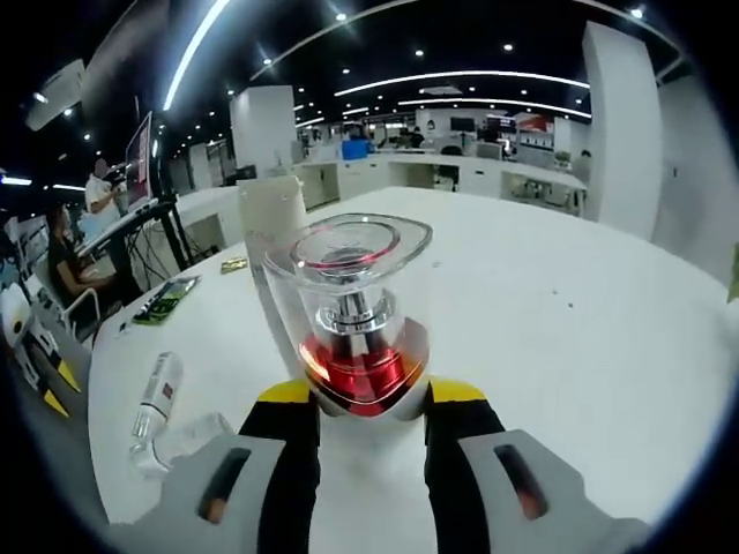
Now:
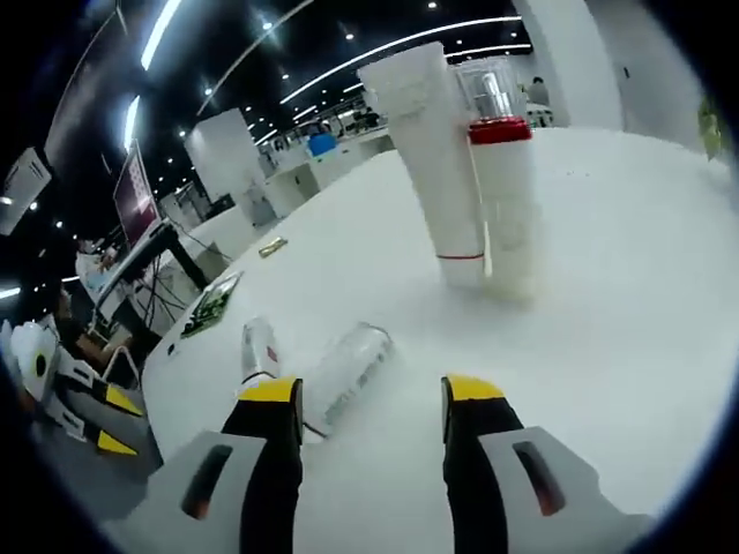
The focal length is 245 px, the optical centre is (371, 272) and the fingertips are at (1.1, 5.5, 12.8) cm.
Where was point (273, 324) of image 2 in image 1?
[187, 358]
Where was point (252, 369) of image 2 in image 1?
[148, 399]
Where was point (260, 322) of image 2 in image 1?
[173, 356]
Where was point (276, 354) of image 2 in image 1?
[173, 392]
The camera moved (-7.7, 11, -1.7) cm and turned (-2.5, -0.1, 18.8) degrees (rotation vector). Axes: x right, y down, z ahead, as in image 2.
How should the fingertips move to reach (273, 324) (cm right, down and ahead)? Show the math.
Match in image 1: (187, 358)
Lens distortion: too large to triangulate
Estimated depth ≈ 25.5 cm
Right of the camera ≈ -11.0 cm
Down from the camera ≈ 5.9 cm
Offset = (right, down, depth) − fingertips = (-11.0, 5.9, 25.5) − (1.1, 5.5, 12.8) = (-12.1, 0.4, 12.7) cm
Between the fingers? no
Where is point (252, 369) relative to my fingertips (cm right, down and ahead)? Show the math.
Match in image 1: (148, 399)
Lens distortion: too large to triangulate
Estimated depth ≈ 16.6 cm
Right of the camera ≈ -9.4 cm
Down from the camera ≈ 7.7 cm
Offset = (right, down, depth) − fingertips = (-9.4, 7.7, 16.6) − (1.1, 5.5, 12.8) = (-10.5, 2.2, 3.8) cm
Between the fingers? no
